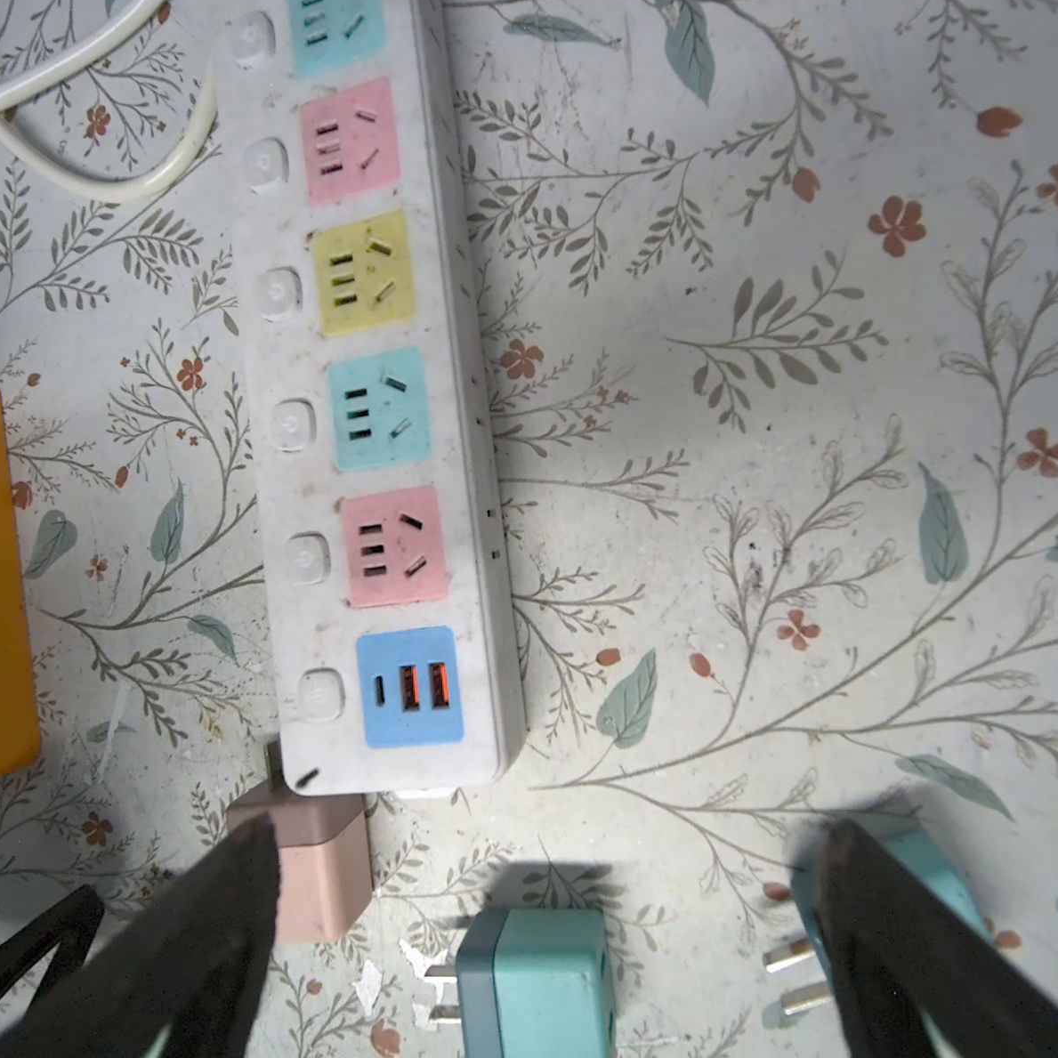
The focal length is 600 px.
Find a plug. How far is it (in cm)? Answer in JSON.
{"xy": [530, 974], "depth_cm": 18.3}
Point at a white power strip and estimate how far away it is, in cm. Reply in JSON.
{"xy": [382, 526], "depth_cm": 19.3}
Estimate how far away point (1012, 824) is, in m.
0.181
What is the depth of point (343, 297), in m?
0.198
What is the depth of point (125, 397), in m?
0.250
